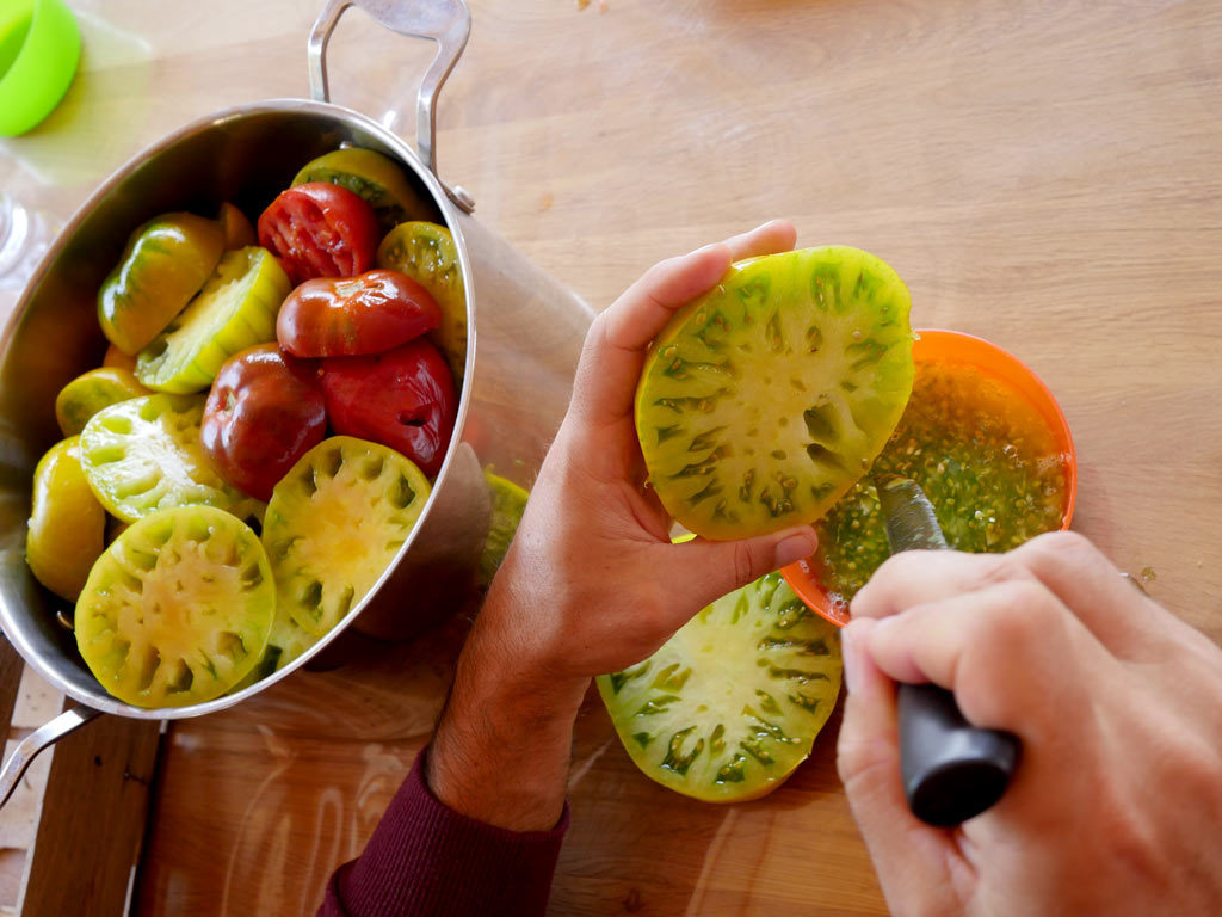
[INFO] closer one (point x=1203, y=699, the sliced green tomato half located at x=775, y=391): Point x=1203, y=699.
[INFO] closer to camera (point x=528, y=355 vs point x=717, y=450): Point x=717, y=450.
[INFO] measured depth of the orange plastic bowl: 57.7 centimetres.
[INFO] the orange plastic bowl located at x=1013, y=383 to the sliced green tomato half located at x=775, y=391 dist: 13.3 centimetres.
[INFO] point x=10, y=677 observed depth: 72.6 centimetres.
